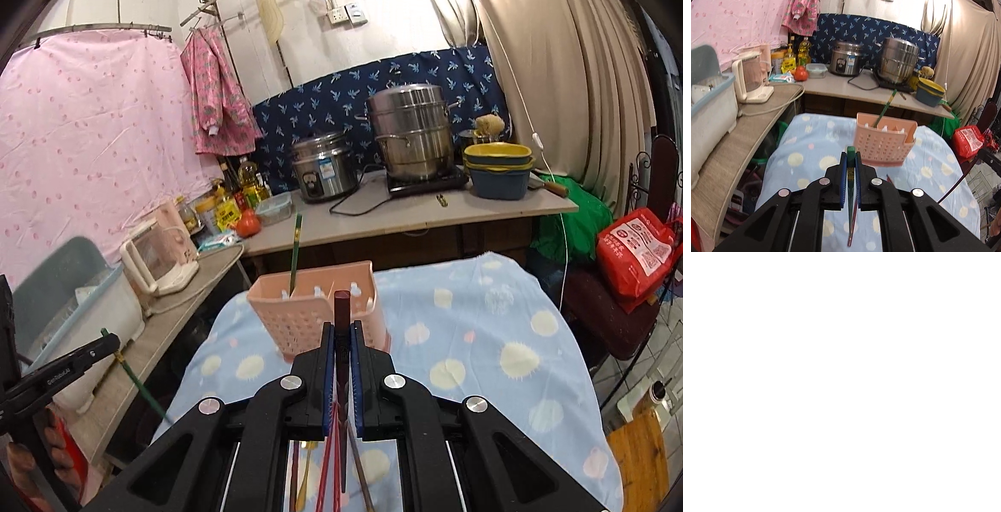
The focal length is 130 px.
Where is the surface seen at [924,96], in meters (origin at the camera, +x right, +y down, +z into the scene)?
(0.539, -0.200, 0.781)

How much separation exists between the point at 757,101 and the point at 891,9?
136.2 cm

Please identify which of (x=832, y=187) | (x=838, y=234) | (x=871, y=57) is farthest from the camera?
(x=871, y=57)

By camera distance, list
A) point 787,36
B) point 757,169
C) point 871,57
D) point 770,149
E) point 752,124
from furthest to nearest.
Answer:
point 871,57 > point 787,36 > point 770,149 > point 757,169 > point 752,124

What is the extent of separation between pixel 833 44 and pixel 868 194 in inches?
50.37

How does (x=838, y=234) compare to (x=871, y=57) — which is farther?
(x=871, y=57)

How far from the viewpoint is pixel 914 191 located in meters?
0.061

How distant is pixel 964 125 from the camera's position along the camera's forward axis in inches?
40.17

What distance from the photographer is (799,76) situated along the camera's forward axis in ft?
2.546

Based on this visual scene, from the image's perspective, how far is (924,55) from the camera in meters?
0.960

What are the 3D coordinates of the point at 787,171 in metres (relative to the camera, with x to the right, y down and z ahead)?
(-0.175, 0.137, 0.352)

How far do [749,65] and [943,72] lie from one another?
1.434 metres

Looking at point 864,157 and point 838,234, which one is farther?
point 864,157

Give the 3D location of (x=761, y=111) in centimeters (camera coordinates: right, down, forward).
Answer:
(-34.6, -5.7, 45.9)

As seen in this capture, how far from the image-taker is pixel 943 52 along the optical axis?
80.8cm

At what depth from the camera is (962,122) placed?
105.9 centimetres

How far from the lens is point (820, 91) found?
0.721 m

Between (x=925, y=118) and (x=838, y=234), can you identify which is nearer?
(x=838, y=234)

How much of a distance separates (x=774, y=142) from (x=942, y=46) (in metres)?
1.483

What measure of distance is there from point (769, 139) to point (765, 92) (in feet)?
0.816

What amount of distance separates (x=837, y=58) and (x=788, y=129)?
0.656m

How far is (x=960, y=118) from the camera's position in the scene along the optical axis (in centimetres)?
107.5

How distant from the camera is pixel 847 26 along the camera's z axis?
93.5 cm
